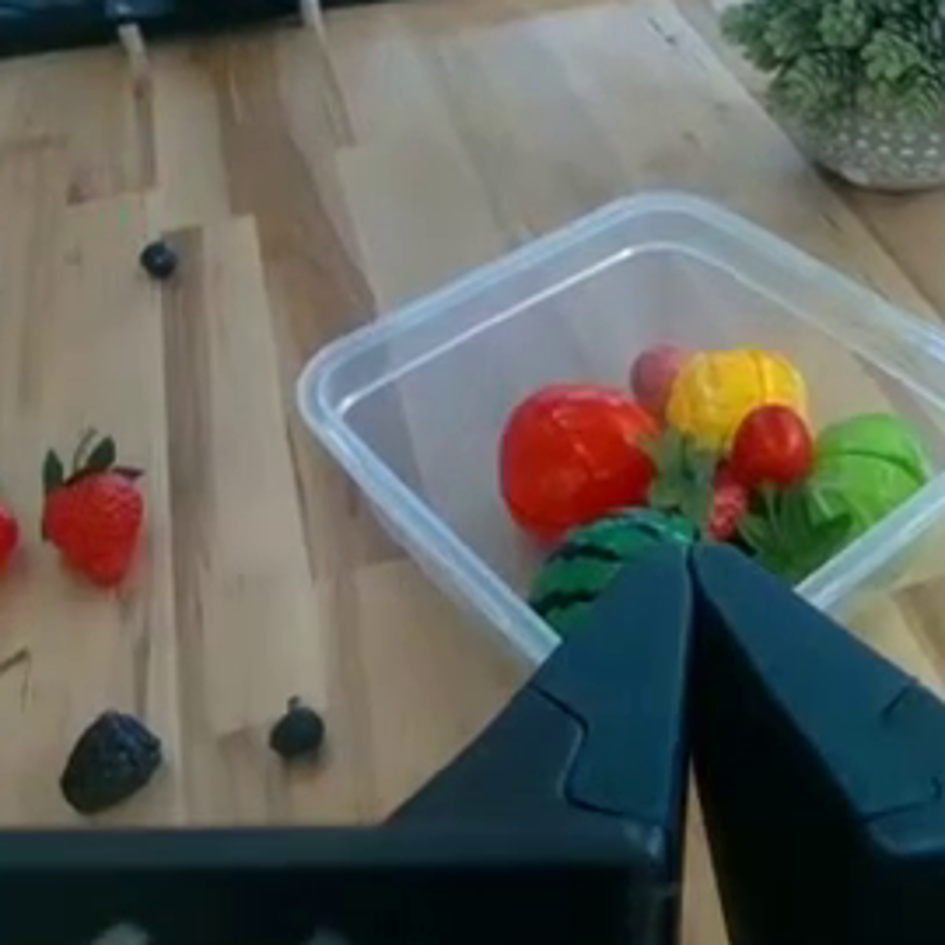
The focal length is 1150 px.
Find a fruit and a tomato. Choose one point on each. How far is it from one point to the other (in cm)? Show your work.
Fruit: pixel (96, 509), depth ≈ 37.2 cm
Tomato: pixel (579, 428), depth ≈ 36.3 cm
Gap across the image ≈ 16.0 cm
Depth gap = 37.2 - 36.3 = 0.9 cm
Straight-line distance = √(gap across the image² + depth gap²) = √(16.0² + 0.9²) = 16.0 cm
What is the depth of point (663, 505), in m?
0.338
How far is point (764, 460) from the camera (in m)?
0.342
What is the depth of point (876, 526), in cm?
30.4
